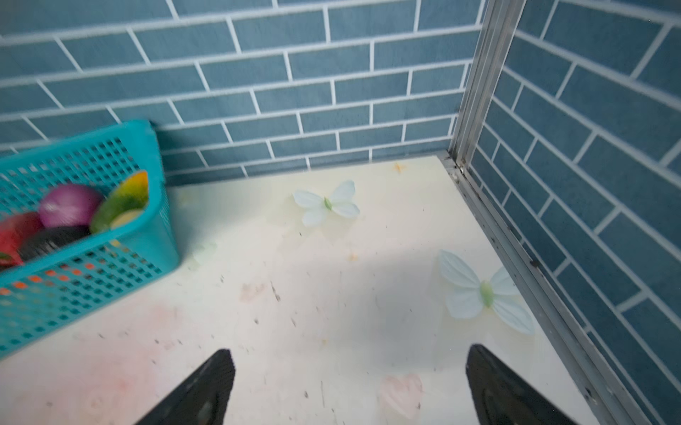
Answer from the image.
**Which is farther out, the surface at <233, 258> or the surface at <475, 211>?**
the surface at <475, 211>

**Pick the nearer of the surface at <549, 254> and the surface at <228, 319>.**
the surface at <228, 319>

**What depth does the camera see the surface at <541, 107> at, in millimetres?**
approx. 311 millimeters

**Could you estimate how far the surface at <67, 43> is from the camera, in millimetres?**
approx. 312 millimeters

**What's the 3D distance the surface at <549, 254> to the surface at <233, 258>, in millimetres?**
approx. 429 millimeters

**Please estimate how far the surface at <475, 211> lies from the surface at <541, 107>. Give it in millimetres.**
approx. 150 millimeters

